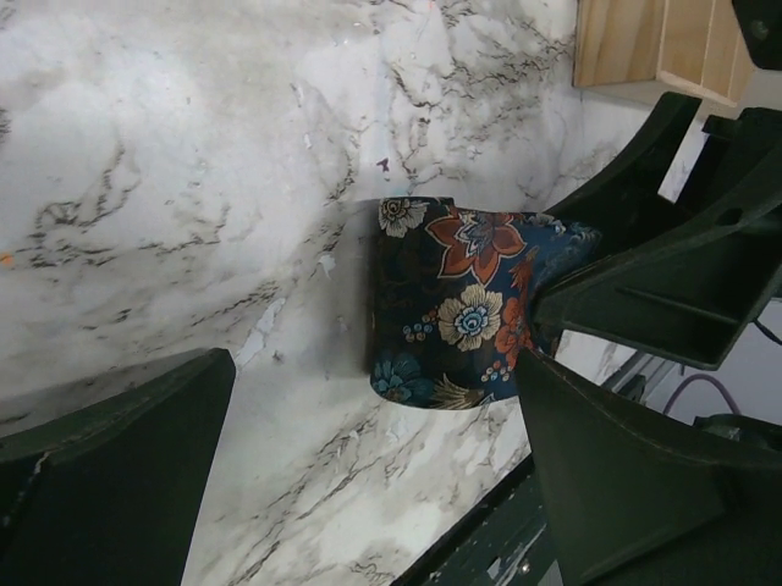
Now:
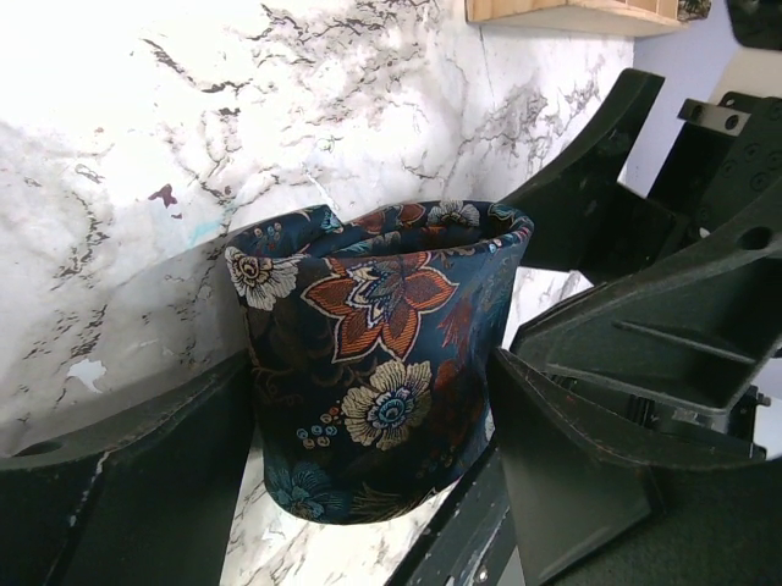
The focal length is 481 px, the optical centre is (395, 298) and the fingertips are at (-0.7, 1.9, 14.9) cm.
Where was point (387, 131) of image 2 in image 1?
[510, 155]
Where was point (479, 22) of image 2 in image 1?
[582, 88]
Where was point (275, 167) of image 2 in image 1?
[441, 163]
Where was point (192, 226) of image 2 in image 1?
[392, 188]
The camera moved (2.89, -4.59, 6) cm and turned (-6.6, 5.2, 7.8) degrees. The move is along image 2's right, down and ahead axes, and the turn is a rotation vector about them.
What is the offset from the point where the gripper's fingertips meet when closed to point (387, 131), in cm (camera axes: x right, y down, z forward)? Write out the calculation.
In image 1: (510, 155)
Lens distortion: small
Without the rotation = (510, 155) rotated by (6.6, -5.2, -7.8) degrees = (444, 83)
Shift in x = 444 - 387 = 57 px
Pixels from centre = 444 - 395 = 49 px
Depth = (focal length · move right - pixels from centre · move ahead) / shift = (481 · 2.89 - 49 · 6) / 57 = (1390.09 - 294) / 57 = 1096.09 / 57 = 19.2 cm
Right of the camera = (x - centre x) · depth / focal length = (387 - 395) · 19.2 / 481 = -0.3 cm
Down from the camera = (y - centre y) · depth / focal length = (131 - 298) · 19.2 / 481 = -6.7 cm
Offset = (right, down, depth) - fingertips = (-0.3, -6.7, 19.2) - (-0.7, 1.9, 14.9) = (0.4, -8.6, 4.3) cm
Would the fingertips close on that exact spot? no
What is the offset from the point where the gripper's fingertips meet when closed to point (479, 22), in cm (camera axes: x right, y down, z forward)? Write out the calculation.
In image 1: (582, 88)
Lens distortion: small
Without the rotation = (582, 88) rotated by (6.6, -5.2, -7.8) degrees = (509, 4)
Shift in x = 509 - 479 = 30 px
Pixels from centre = 509 - 395 = 114 px
Depth = (focal length · move right - pixels from centre · move ahead) / shift = (481 · 2.89 - 114 · 6) / 30 = (1390.09 - 684) / 30 = 706.09 / 30 = 23.5 cm
Right of the camera ≈ 4.2 cm
Down from the camera ≈ -13.7 cm
Offset = (right, down, depth) - fingertips = (4.2, -13.7, 23.5) - (-0.7, 1.9, 14.9) = (4.9, -15.6, 8.6) cm
Would the fingertips close on that exact spot? no
